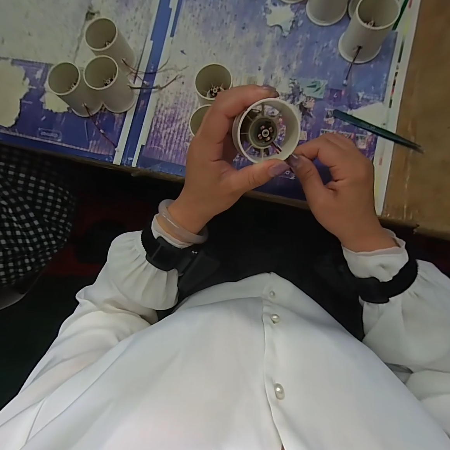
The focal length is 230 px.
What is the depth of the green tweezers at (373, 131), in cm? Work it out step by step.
Opposite edges: (332, 112), (422, 149)
Real size parallel to the image plane ≈ 13.4 cm
Apparent size = √((422 - 332)² + (149 - 112)²) = 97 px
Distance from the camera = focal length · real size / apparent size = 230 · 13.4 / 97 = 31.8 cm
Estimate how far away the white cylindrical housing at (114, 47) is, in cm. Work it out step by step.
Opposite edges: (91, 21), (129, 73)
Real size parallel to the image plane ≈ 9.6 cm
Apparent size = √((129 - 91)² + (73 - 21)²) = 64 px
Distance from the camera = focal length · real size / apparent size = 230 · 9.6 / 64 = 34.5 cm
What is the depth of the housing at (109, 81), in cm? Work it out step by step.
Opposite edges: (91, 60), (128, 109)
Real size parallel to the image plane ≈ 9.2 cm
Apparent size = √((128 - 91)² + (109 - 60)²) = 61 px
Distance from the camera = focal length · real size / apparent size = 230 · 9.2 / 61 = 34.7 cm
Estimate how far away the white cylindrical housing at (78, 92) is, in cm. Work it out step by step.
Opposite edges: (54, 66), (92, 115)
Real size parallel to the image plane ≈ 9.4 cm
Apparent size = √((92 - 54)² + (115 - 66)²) = 62 px
Distance from the camera = focal length · real size / apparent size = 230 · 9.4 / 62 = 34.9 cm
